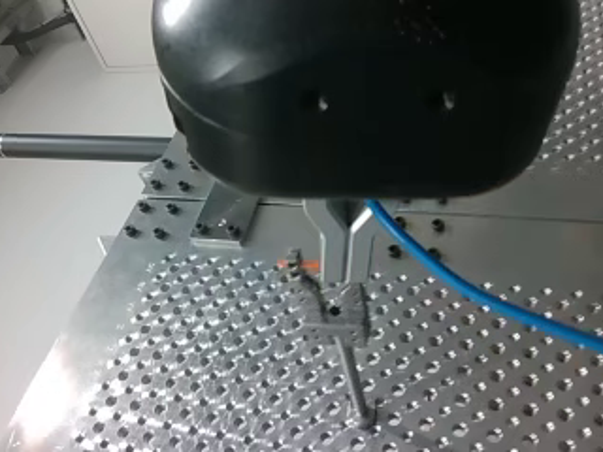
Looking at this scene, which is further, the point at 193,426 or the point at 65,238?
the point at 65,238

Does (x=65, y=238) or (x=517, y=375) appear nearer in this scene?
(x=517, y=375)

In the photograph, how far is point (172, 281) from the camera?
0.475 metres

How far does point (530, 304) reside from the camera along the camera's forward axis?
0.397 meters

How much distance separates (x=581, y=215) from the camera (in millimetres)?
440

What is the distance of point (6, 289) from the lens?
4.858ft

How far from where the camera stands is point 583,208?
445 millimetres

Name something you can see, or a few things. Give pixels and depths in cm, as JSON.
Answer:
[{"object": "clipped post", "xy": [347, 362], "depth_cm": 31.3}]

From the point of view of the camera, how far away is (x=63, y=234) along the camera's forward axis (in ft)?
5.199

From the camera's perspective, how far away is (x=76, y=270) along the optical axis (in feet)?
4.863

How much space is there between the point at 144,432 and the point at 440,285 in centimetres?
23.4

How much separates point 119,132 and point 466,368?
1667 millimetres

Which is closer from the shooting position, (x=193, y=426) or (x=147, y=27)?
(x=193, y=426)

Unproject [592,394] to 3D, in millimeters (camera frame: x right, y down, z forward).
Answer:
(178, 103, 348)

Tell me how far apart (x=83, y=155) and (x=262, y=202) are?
0.290 metres

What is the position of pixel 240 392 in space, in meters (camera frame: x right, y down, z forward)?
(-0.043, 0.116, 0.395)

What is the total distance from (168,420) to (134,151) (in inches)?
14.20

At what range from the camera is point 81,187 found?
1.709m
